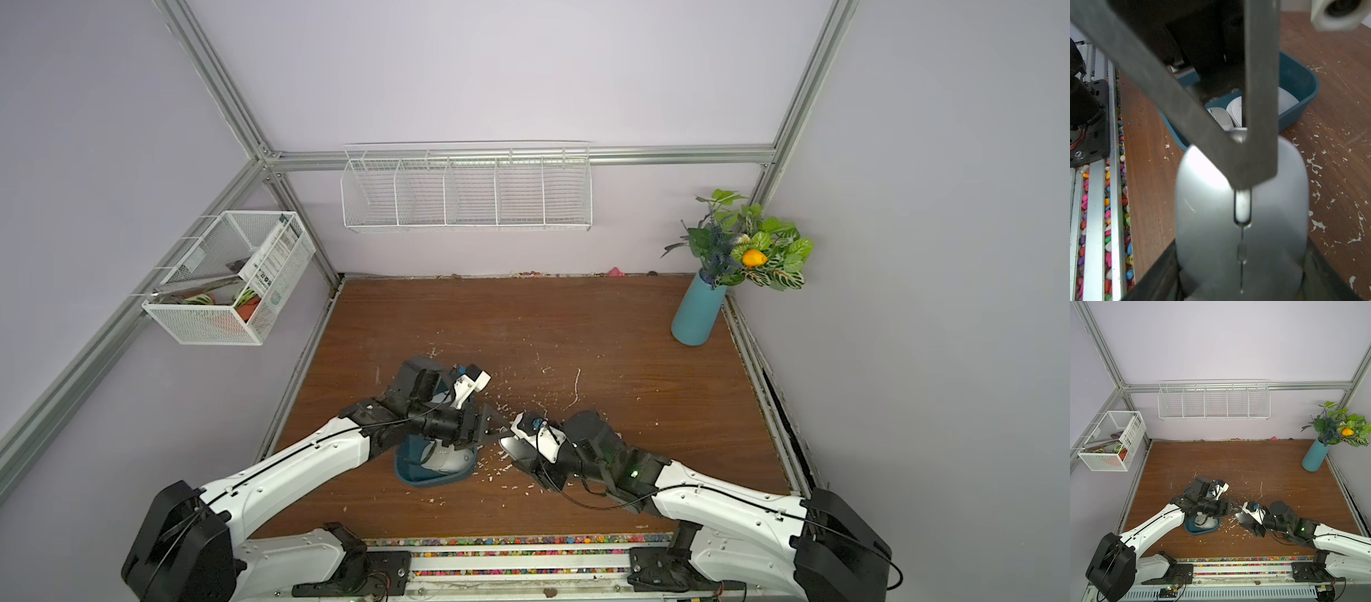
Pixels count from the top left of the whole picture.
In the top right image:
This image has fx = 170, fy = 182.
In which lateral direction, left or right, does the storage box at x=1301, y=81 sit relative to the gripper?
Right.
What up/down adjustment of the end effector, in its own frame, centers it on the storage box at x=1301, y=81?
5.4 centimeters up.
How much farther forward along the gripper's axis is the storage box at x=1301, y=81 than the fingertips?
25.0 centimeters.
